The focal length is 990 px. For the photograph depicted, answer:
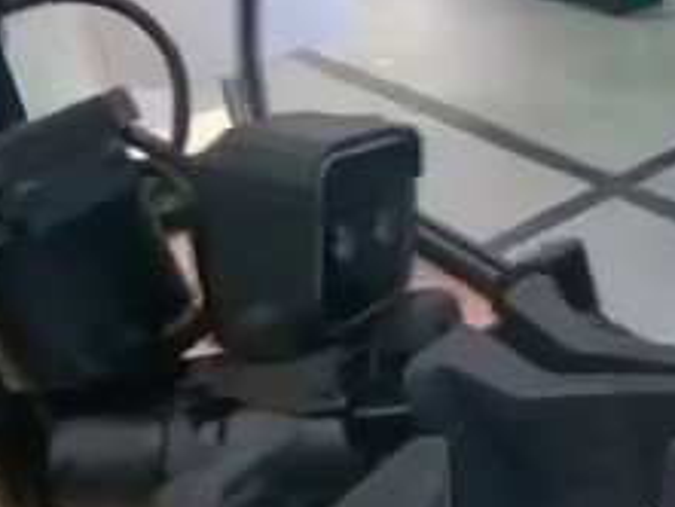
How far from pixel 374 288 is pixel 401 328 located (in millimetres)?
18

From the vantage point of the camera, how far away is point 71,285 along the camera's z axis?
0.872 feet

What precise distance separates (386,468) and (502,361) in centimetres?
11.6

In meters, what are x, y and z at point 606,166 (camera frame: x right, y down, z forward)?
(0.660, -0.212, 2.394)

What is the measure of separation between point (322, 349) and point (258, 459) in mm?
41

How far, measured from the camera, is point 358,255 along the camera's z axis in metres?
0.237

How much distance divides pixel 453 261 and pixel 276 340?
1.321ft

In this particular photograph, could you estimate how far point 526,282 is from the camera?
0.250m

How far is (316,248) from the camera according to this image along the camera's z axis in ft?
0.751

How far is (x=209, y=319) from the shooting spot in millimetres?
255

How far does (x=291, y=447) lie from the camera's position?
0.658ft

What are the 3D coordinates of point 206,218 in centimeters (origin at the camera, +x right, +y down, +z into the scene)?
(-3.0, -0.8, 24.2)

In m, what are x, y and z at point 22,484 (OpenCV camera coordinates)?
(-0.094, 0.071, 0.311)

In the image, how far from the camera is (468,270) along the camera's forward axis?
0.617 m

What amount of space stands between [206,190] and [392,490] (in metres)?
0.159

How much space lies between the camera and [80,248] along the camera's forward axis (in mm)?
265

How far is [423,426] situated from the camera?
0.200 metres

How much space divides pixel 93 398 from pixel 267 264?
3.09 inches
